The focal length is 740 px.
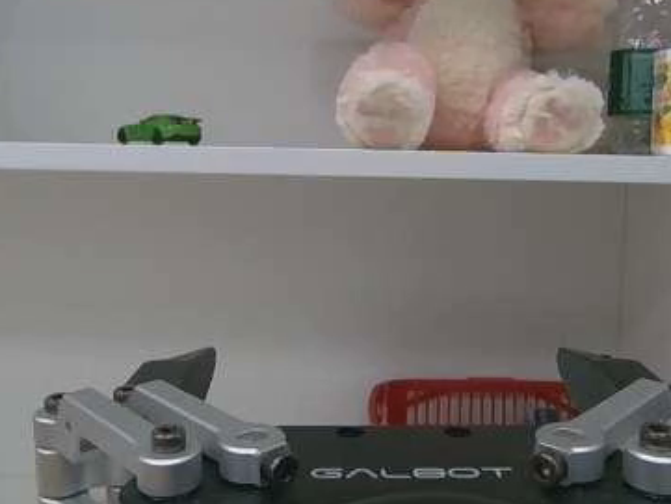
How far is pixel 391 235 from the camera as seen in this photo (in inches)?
29.19

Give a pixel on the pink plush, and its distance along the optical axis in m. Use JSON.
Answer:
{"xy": [469, 8], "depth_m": 0.586}

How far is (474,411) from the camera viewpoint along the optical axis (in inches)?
29.48

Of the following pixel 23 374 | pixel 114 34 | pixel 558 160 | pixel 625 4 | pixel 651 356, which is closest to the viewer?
pixel 558 160

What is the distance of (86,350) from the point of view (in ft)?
2.51

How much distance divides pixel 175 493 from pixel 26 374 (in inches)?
27.59

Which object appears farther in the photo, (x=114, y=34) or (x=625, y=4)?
(x=114, y=34)

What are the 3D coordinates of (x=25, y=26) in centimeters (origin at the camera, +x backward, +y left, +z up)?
(-71.9, 31.0, 22.5)

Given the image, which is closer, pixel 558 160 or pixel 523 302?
pixel 558 160

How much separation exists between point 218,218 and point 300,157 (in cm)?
27.2

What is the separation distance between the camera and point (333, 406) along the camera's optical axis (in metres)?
0.77

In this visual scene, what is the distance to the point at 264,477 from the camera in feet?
0.45

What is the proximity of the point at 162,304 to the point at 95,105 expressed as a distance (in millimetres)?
212

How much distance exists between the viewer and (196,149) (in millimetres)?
491

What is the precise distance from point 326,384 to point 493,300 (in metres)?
0.19

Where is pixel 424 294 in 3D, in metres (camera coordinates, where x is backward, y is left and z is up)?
(-0.750, -0.091, -0.043)

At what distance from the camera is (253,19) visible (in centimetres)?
71.4

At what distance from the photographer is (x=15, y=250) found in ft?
2.46
